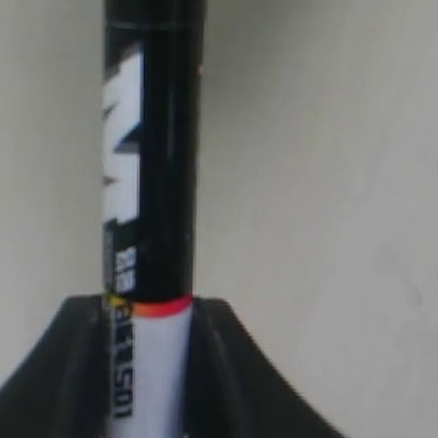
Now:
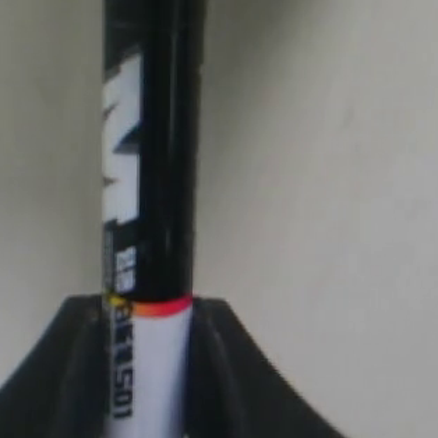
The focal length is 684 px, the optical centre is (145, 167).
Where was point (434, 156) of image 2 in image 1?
out of view
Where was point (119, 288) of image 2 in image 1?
moved
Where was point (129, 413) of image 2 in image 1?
moved
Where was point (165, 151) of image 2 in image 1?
moved
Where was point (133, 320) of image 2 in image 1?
moved
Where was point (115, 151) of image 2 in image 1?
moved
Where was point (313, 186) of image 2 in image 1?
out of view
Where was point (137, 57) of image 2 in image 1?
moved
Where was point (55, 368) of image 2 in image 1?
on the gripper
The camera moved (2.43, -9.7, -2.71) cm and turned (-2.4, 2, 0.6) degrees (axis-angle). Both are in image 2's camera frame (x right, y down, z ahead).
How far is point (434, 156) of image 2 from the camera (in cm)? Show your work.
Match in image 1: out of view, so can't triangulate
Depth: about 12.5 cm
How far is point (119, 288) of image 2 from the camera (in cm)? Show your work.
Match in image 1: it moved, so can't triangulate
Depth: about 9.5 cm
